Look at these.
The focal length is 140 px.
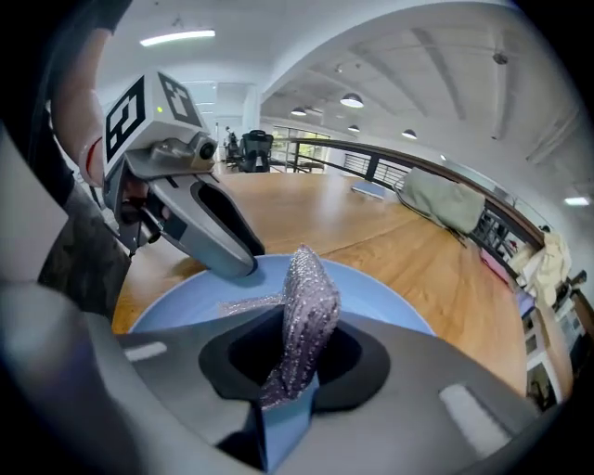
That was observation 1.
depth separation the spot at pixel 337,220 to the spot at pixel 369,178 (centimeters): 62.1
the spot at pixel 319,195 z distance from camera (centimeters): 40.1
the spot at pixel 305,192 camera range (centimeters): 40.8
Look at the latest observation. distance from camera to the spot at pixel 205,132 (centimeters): 10.6
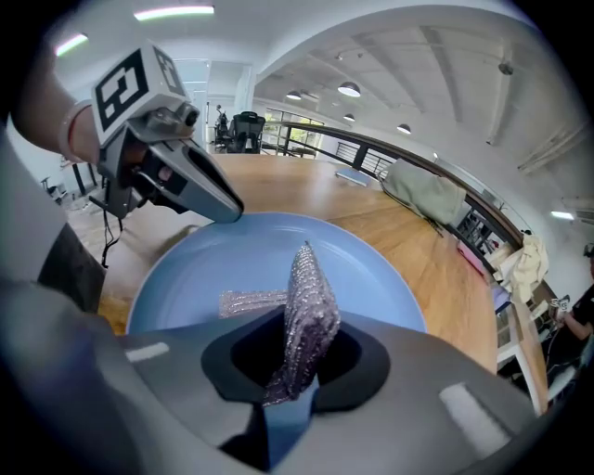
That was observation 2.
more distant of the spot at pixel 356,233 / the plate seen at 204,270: spot at pixel 356,233
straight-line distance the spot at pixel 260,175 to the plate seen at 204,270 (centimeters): 31.3
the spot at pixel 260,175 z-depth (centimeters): 36.1
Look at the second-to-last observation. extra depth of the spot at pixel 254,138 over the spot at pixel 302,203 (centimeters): 148.7
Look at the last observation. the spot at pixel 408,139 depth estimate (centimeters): 363.5
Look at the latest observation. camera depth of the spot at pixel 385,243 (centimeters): 24.5
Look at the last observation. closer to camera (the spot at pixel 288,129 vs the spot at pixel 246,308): spot at pixel 246,308
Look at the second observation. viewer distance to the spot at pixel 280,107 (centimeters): 424.8
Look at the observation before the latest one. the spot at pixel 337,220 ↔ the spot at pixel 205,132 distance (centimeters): 26.5
